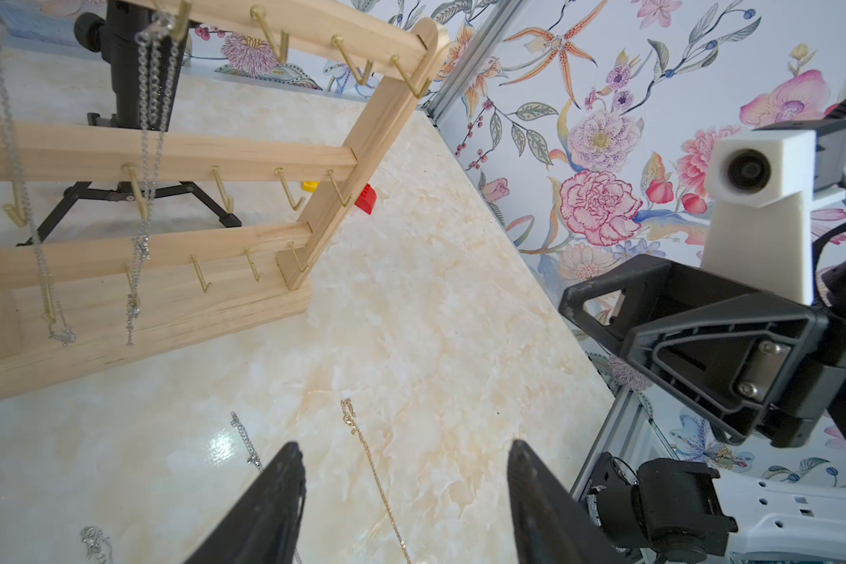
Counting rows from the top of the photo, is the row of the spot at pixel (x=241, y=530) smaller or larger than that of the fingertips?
Larger
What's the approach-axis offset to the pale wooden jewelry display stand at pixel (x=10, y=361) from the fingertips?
4.6 in
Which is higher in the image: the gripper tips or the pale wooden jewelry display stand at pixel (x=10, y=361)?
The pale wooden jewelry display stand at pixel (x=10, y=361)
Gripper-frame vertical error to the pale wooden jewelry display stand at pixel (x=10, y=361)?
2.7 in down
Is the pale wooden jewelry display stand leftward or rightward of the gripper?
Left
